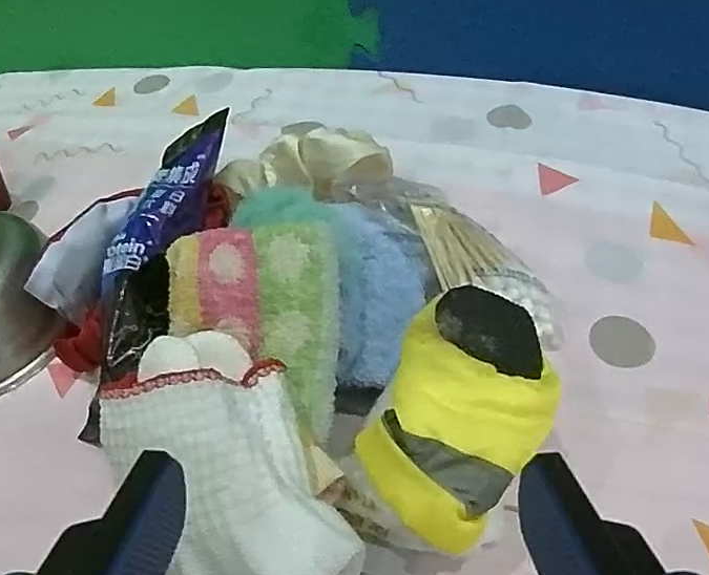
Input: How much greater is the camera distance to point 182,41 than to point 181,441 (inches)? Roughly is fine.
Output: 14in
Input: For point 392,82 and the yellow sock at 456,434, whose distance to the camera is larger?
Output: point 392,82
Input: Which is farther out, point 671,339 or the white sock at 235,487?
Output: point 671,339
Input: I need the actual distance from the yellow sock at 456,434 to point 280,542, not the on-screen one. In inches, please. Roughly is fine.
Output: 2in
Input: whats closer to the camera point 280,542 or point 171,481
Output: point 171,481
Input: What's the z-distance of point 304,322 from the camera (inches)? Roughly is fine.
Output: 9in
Input: Now find how far the white sock at 235,487 is from point 182,41. In inches, please. Roughly is fine.
Output: 18in
